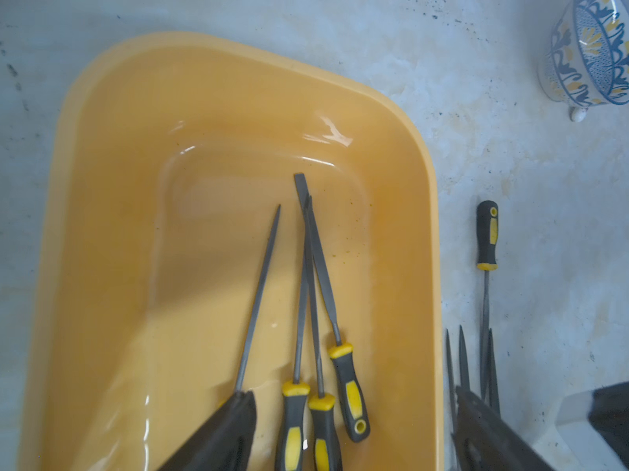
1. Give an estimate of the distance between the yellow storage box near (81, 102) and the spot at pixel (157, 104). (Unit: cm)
3.7 centimeters.
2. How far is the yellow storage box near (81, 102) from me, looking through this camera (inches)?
4.0 inches.
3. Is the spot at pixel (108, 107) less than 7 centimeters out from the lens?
No.
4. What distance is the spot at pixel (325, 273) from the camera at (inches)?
7.1 inches.
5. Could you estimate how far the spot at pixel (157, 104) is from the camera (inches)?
5.4 inches.
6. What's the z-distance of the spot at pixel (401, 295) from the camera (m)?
0.158 meters.
